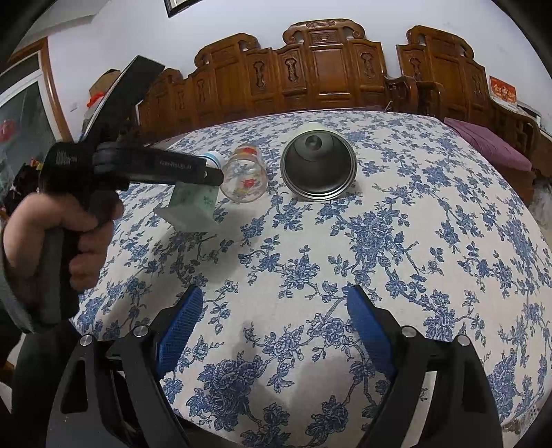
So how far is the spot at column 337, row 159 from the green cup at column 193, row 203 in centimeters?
roughly 19 cm
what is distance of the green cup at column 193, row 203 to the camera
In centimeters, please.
roughly 19 cm
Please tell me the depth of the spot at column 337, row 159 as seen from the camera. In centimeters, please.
roughly 26 cm
